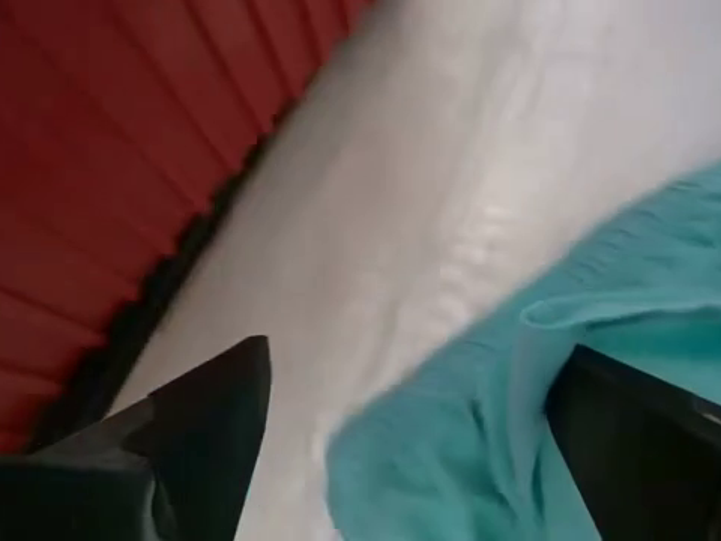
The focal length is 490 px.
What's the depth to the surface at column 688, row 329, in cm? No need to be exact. 23 cm
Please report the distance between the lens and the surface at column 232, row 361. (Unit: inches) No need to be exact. 4 in
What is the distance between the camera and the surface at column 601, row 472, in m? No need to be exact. 0.08 m
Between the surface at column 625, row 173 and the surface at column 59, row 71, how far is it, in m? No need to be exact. 0.29 m
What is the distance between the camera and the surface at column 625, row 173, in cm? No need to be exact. 28 cm
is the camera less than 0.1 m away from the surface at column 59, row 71 No
